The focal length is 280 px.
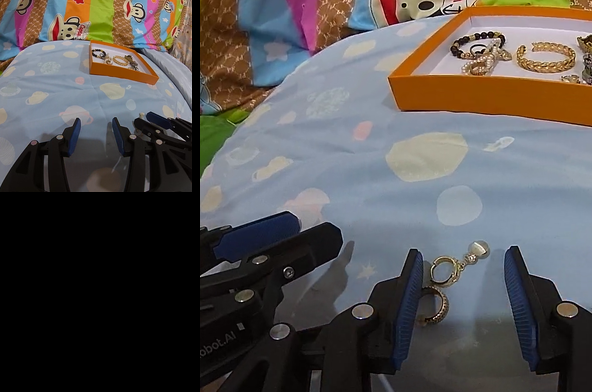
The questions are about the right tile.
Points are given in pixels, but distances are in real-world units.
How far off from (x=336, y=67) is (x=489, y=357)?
0.372 metres

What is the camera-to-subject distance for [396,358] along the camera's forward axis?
0.228 ft

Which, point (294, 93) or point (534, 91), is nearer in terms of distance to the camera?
point (534, 91)

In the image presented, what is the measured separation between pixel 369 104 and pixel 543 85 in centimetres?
15.6

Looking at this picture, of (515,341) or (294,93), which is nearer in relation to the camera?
(515,341)

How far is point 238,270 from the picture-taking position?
0.094 metres

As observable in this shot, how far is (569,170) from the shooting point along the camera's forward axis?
137mm

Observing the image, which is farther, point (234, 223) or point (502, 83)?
point (234, 223)

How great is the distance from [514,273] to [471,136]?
4.32 inches

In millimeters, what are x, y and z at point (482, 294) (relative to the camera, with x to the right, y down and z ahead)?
(36, 44, 116)

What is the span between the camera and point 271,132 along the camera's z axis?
29.4cm

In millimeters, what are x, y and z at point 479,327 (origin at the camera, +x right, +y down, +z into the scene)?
(33, 56, 107)

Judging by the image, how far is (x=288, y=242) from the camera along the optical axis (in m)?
0.122

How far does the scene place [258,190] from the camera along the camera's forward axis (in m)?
0.231

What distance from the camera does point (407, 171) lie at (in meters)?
0.180

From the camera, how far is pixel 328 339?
71 millimetres

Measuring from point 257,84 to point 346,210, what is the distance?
1.745 ft

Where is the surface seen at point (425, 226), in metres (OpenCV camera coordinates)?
(0.015, 0.016, 0.150)

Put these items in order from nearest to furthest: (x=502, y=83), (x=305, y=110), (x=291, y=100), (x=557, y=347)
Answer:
(x=557, y=347) < (x=502, y=83) < (x=305, y=110) < (x=291, y=100)

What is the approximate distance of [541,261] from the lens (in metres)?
0.114

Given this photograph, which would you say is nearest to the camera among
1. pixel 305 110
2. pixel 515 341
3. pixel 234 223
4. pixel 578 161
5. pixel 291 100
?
pixel 515 341

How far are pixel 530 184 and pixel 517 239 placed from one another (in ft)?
0.117

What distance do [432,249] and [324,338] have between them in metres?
0.077
